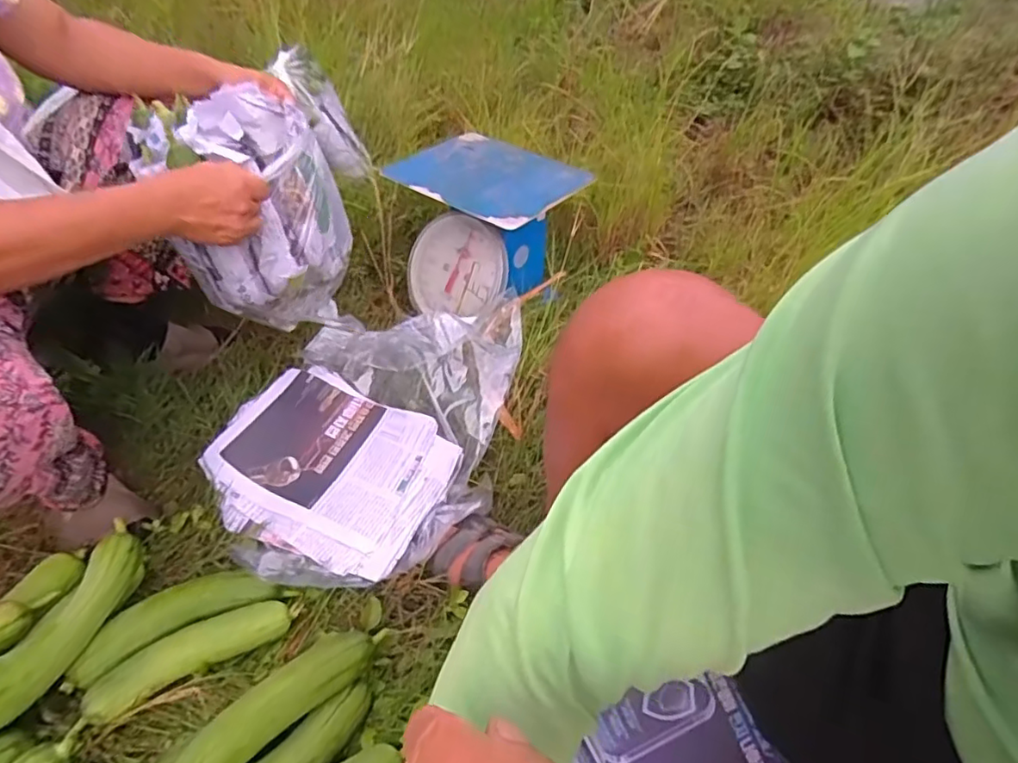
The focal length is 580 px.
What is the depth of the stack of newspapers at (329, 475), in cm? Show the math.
Edge pixels: (225, 428), (425, 518)
Actual span ~ 30.5 cm
Span in pixels = sqrt((425 - 225)**2 + (518 - 428)**2) = 219 px
Depth = focal length * actual span / span in pixels = 580 * 30.5 / 219 = 80.8 cm
